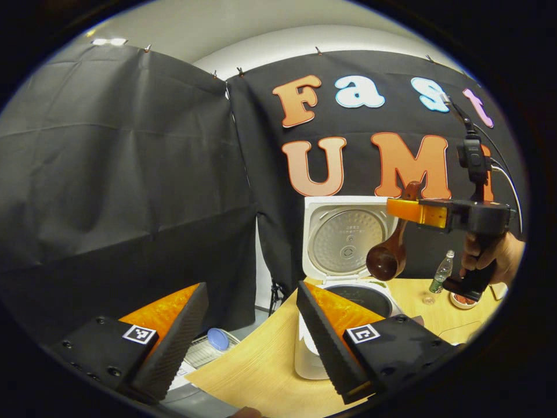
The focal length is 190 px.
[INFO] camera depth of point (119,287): 34.1 cm.
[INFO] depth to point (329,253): 45.3 cm.
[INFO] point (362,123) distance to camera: 69.0 cm.
